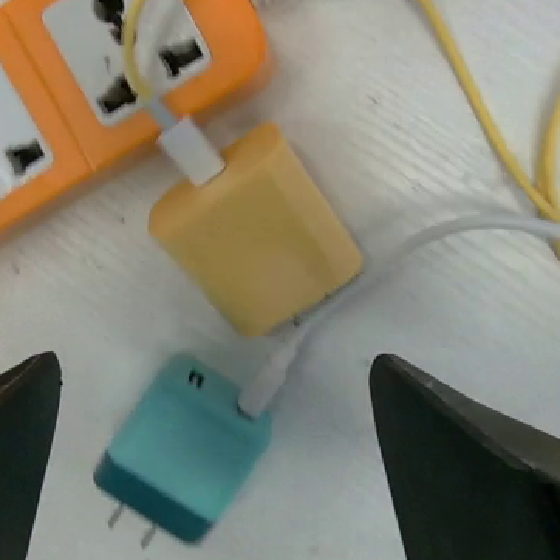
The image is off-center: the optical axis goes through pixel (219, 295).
The orange power strip's position minus the fingertip position, in camera axes x right, y down, z forward, units of m: what is it?
(-0.050, -0.067, 0.010)
